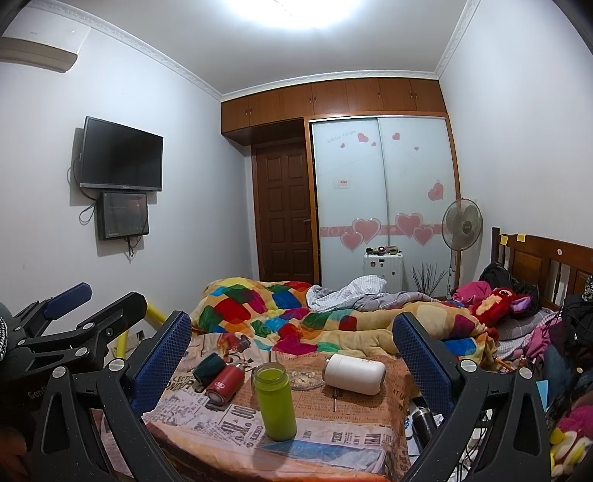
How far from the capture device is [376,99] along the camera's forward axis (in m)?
2.08

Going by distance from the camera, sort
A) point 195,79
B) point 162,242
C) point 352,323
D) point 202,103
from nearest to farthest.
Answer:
point 352,323
point 162,242
point 195,79
point 202,103

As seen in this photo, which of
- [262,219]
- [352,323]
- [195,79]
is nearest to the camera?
[352,323]

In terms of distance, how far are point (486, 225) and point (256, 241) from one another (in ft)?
9.07

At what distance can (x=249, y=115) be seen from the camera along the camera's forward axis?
2441mm

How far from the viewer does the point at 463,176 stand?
1.87m

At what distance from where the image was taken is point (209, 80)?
2.02 metres

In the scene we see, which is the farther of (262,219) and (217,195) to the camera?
(262,219)

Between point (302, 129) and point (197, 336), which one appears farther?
point (302, 129)

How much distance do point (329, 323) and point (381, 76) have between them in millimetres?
2461

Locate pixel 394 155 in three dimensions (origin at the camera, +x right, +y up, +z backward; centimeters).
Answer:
(97.9, 85.4, -215.2)

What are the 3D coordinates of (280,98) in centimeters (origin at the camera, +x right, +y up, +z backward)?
(-16.8, 158.9, -232.9)

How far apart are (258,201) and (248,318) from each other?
237.1cm

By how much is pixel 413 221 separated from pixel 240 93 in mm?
2398

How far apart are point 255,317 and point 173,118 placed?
1.81 metres

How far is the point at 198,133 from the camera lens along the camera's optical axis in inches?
82.87

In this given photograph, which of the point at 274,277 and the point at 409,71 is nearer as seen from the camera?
the point at 409,71

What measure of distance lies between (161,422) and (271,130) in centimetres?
286.6

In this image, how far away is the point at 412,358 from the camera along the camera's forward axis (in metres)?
0.10

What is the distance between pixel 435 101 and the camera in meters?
1.92

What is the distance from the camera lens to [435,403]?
0.07m

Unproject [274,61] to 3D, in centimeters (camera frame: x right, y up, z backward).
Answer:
(-19.4, 174.0, -184.5)

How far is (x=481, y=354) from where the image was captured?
0.60 meters
